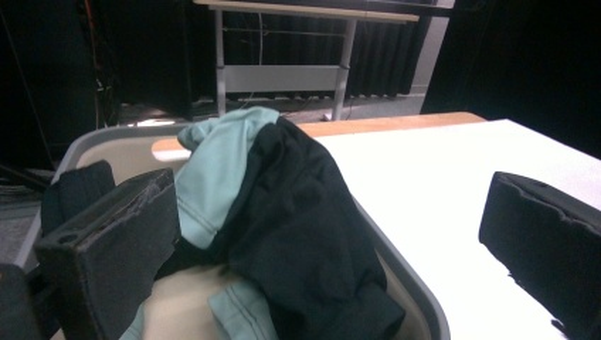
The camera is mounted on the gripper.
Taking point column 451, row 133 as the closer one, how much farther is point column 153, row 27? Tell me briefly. I'd say 0.934 m.
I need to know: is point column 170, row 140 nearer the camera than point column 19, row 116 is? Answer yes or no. Yes
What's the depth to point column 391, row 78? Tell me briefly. Estimated at 2.543 m.
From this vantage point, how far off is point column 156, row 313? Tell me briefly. Approximately 0.222 m.
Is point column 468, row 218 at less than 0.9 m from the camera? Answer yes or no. Yes
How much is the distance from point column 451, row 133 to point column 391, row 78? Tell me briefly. It comes to 2.140 m.
